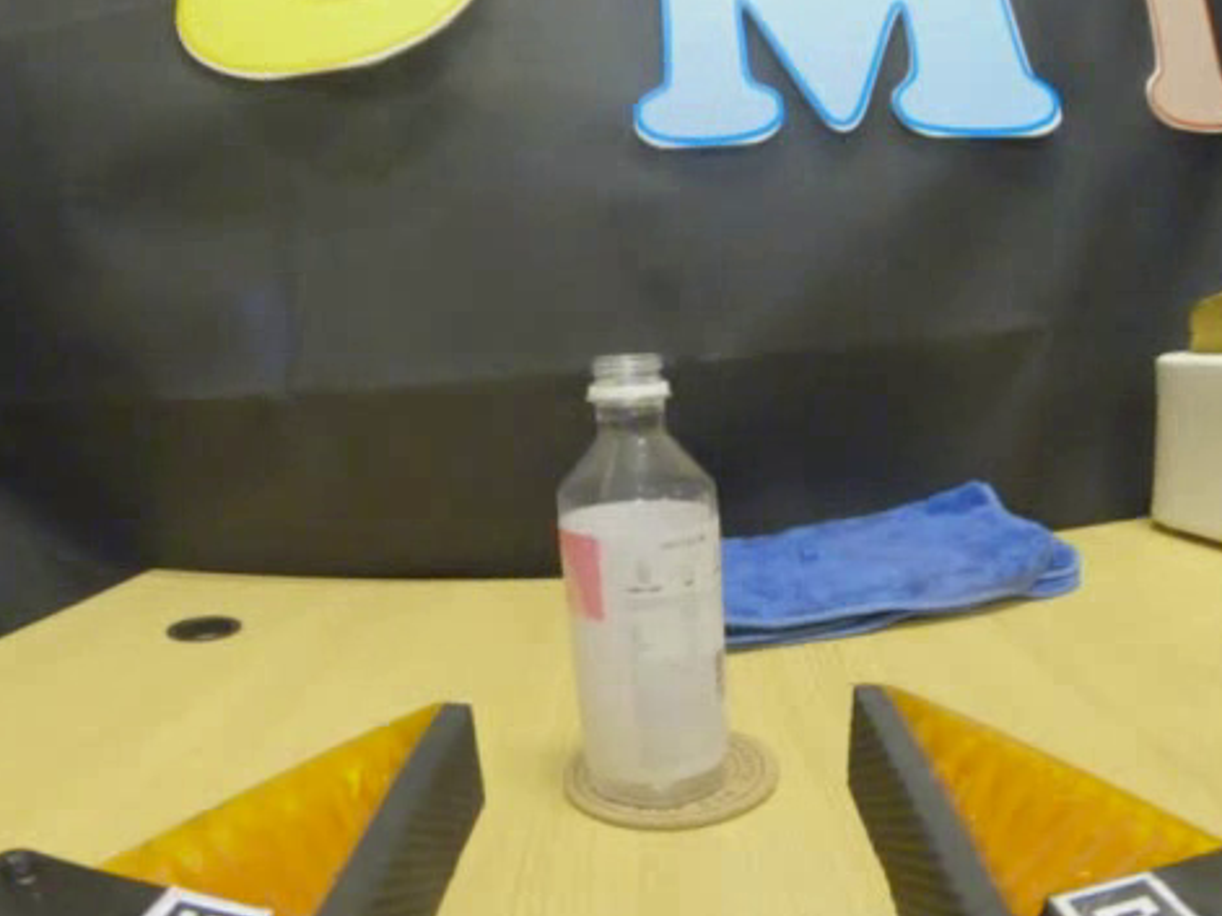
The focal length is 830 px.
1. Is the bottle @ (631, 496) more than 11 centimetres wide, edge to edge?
No.
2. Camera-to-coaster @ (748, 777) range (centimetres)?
About 29 centimetres.
